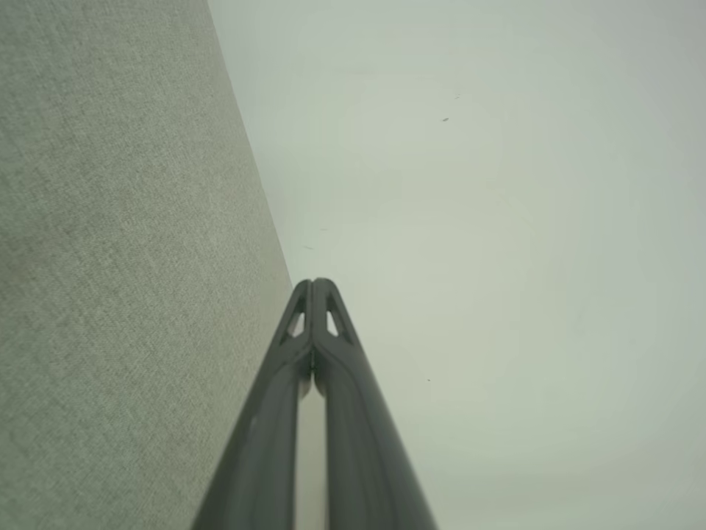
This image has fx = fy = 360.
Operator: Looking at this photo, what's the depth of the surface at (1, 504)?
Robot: 104 mm
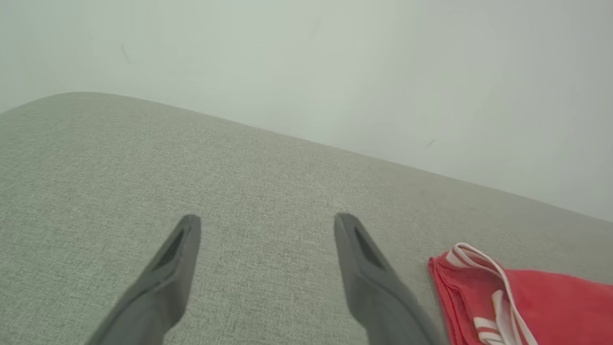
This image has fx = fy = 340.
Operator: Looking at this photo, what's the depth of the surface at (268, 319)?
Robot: 193 mm
